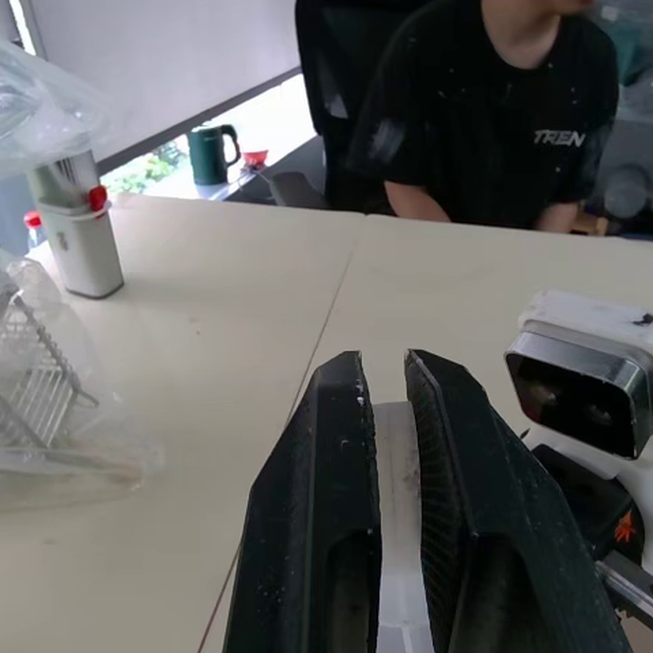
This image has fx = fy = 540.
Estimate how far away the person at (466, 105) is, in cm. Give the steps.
Actual size ~ 41.4 cm
Opposite edges: (365, 96), (613, 120)
Size in the image = sqrt((613 - 365)**2 + (120 - 96)**2) = 249 px
Distance = focal length * actual size / size in the image = 540 * 41.4 / 249 = 89.8 cm
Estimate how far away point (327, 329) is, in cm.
52.6
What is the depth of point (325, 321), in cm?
53.8
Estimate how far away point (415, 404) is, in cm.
9.0
